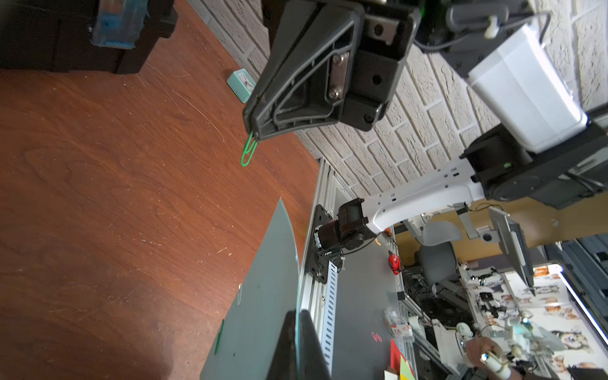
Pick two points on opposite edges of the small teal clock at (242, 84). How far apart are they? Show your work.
Actual span ≈ 6.1 cm
Endpoints: (233, 92), (252, 77)
Span in the image = √((252 - 233)² + (92 - 77)²) = 24 px
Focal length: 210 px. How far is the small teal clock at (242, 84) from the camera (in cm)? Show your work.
Distance = focal length · actual span / span in the image = 210 · 6.1 / 24 = 53.4 cm
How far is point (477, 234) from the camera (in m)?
0.73
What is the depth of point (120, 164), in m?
0.28
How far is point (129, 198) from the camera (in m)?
0.27
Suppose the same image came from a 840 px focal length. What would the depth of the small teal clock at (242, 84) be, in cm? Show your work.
Distance = focal length · actual span / span in the image = 840 · 6.1 / 24 = 213.5 cm
